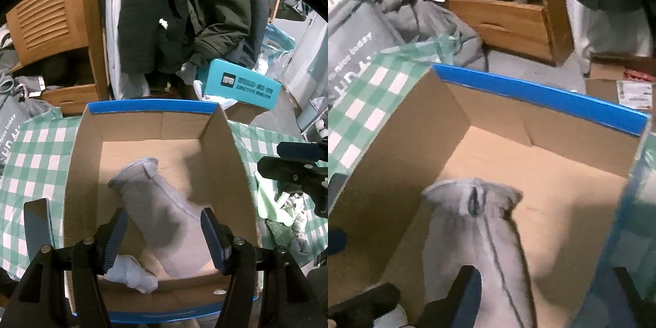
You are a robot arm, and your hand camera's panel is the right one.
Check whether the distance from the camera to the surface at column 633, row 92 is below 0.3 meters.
No.
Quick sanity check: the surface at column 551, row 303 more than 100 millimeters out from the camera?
Yes.
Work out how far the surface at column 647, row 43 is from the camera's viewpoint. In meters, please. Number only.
0.671
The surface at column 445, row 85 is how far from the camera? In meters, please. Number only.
0.336
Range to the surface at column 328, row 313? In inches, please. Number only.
4.8
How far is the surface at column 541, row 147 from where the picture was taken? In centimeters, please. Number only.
34.0
